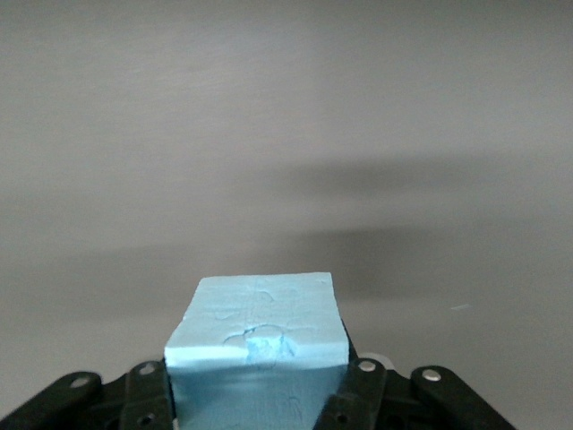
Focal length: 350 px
Euclidean the spot at (x=204, y=388)–the spot at (x=350, y=130) (cm)	23.9
camera-to-spot at (x=36, y=248) distance (cm)	32.4
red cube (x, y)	no red cube visible
